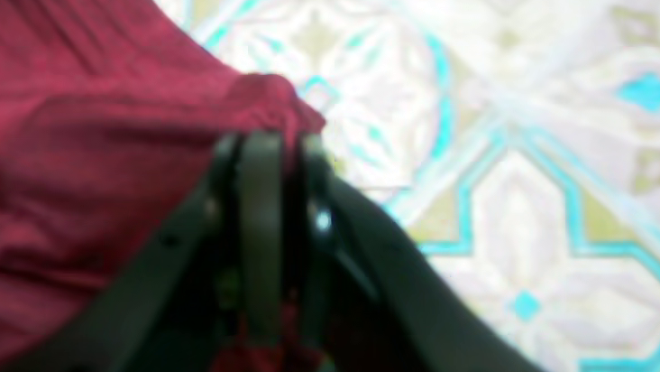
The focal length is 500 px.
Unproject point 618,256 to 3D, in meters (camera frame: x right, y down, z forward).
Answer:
(0.080, 0.020, 0.148)

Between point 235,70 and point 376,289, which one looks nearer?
point 376,289

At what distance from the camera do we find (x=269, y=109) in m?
0.152

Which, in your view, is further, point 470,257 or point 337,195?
point 470,257

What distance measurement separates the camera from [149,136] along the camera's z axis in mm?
142

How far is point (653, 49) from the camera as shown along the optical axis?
0.161 metres

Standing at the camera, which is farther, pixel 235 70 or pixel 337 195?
pixel 235 70

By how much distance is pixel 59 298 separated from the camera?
0.136 metres

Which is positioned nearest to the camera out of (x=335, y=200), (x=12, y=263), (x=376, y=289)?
(x=376, y=289)

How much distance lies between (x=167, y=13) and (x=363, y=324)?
4.99 inches

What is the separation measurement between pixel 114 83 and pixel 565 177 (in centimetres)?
13.8

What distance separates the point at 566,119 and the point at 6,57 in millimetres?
176

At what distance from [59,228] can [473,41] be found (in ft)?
0.455

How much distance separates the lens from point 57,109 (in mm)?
140

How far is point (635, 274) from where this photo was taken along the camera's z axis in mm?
147

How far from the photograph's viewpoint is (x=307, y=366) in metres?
0.129

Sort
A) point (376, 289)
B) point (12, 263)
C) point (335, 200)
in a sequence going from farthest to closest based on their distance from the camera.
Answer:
point (12, 263), point (335, 200), point (376, 289)

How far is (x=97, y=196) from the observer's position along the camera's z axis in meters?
0.138

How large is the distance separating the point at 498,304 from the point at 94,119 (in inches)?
5.07

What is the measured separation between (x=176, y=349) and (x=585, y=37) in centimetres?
15.2

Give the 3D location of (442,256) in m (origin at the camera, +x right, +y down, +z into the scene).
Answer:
(0.032, 0.021, 0.148)

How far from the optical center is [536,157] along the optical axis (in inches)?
6.07

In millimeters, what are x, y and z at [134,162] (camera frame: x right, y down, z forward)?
(-58, -7, 141)
